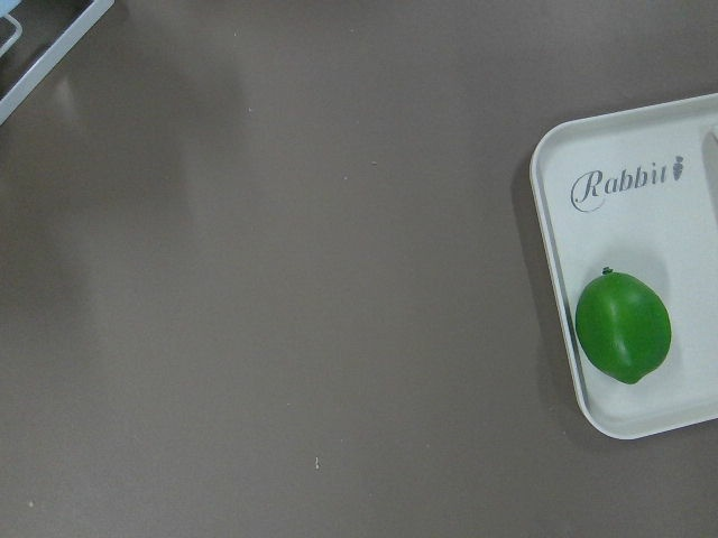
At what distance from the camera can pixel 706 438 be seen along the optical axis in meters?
0.370

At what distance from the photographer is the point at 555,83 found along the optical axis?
1.206ft

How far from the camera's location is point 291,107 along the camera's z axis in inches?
13.96

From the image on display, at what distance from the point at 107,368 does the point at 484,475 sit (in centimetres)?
26.4

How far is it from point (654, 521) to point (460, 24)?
376 mm

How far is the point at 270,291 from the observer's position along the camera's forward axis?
0.351m

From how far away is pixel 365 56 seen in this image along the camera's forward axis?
0.359m

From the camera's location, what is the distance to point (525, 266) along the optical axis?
36.3 centimetres

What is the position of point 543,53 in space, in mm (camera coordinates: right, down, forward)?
(130, -154, 367)

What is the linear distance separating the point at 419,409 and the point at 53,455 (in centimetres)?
24.3

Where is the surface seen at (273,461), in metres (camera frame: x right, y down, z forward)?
(-0.058, 0.127, 0.350)

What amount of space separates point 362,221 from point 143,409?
0.631ft

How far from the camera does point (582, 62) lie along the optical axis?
1.211 ft

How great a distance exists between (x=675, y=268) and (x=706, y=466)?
0.471 ft

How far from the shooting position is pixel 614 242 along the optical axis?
1.202 ft

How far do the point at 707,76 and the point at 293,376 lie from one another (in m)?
0.365

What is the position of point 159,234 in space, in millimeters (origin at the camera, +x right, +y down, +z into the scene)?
(-133, -25, 347)

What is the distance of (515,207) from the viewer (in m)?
0.364
